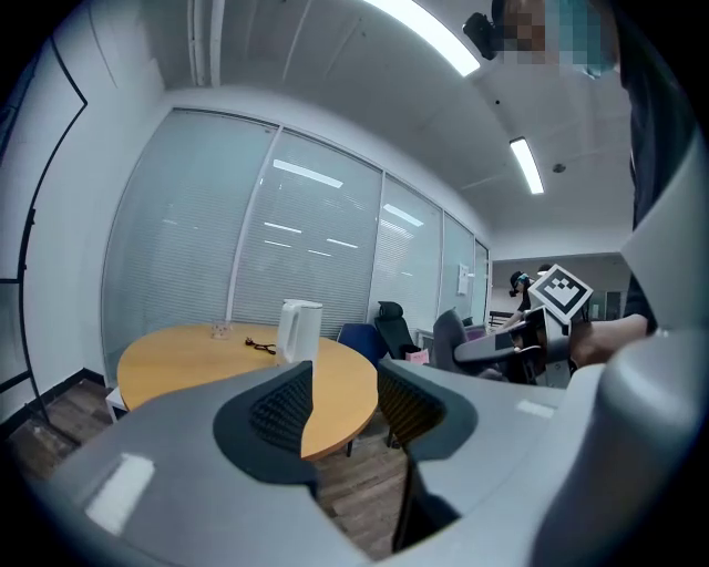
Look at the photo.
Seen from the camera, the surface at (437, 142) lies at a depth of 2186 millimeters.
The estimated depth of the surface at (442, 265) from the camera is 2130 millimeters.
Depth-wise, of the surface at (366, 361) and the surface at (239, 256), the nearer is the surface at (366, 361).
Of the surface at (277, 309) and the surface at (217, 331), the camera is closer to the surface at (217, 331).
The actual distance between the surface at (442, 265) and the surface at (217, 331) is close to 2434 millimeters.
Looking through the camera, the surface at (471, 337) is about 201 millimeters away.
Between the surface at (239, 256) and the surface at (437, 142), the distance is 3350 millimeters.
